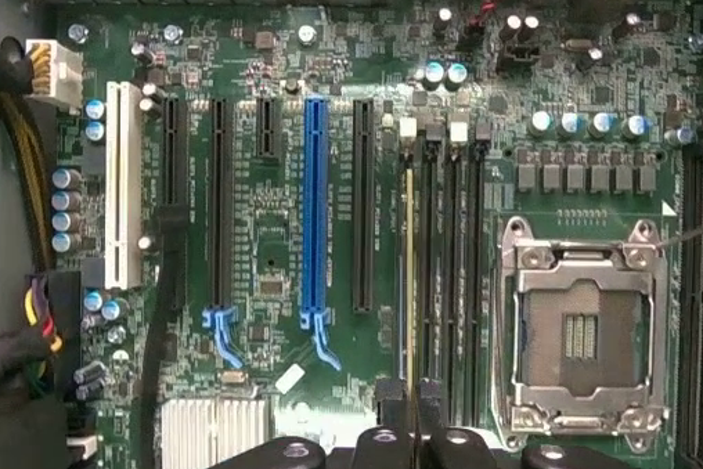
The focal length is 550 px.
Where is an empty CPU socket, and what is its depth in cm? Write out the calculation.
Position in the image: (581, 335)
Edge pixels: (578, 434), (584, 241)
Apparent size = √((584 − 578)² + (434 − 241)²) = 193 px
True size ≈ 8.4 cm
Depth = focal length × true size / apparent size = 550 × 8.4 / 193 = 23.9 cm
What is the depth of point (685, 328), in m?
0.237
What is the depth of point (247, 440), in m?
0.235
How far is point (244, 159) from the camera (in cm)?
24.0
